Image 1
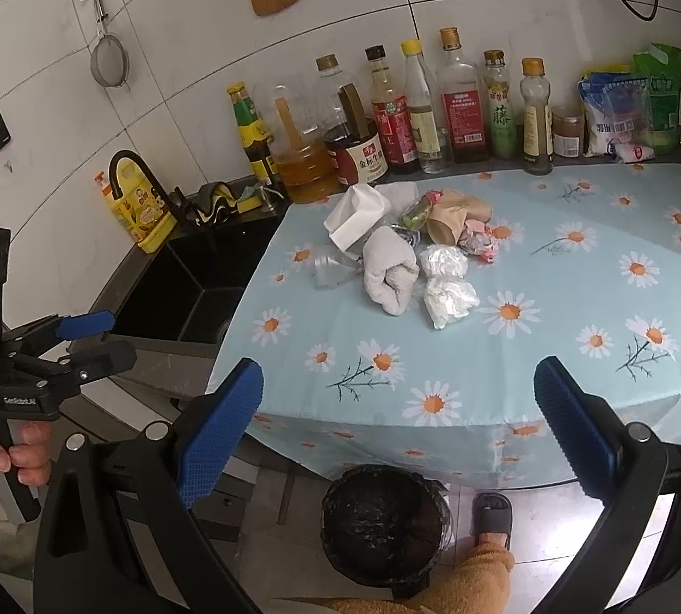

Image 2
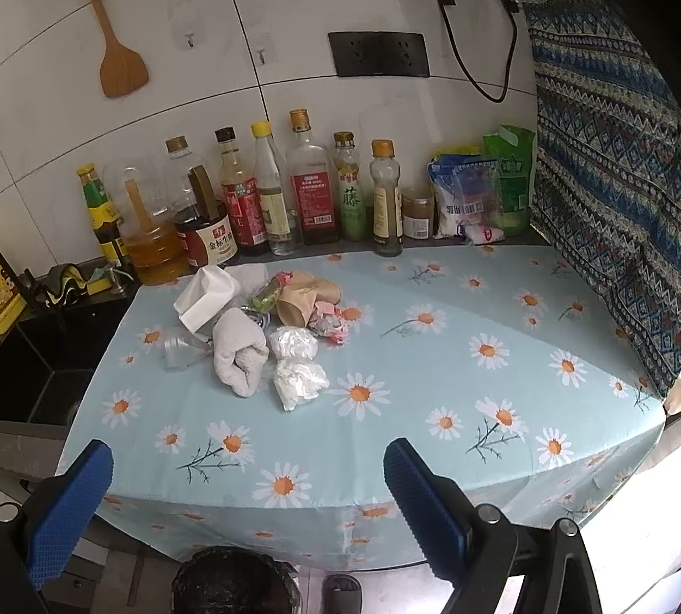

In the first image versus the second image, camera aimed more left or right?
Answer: left
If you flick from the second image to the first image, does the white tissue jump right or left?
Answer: right
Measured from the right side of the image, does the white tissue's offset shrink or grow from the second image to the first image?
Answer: shrink
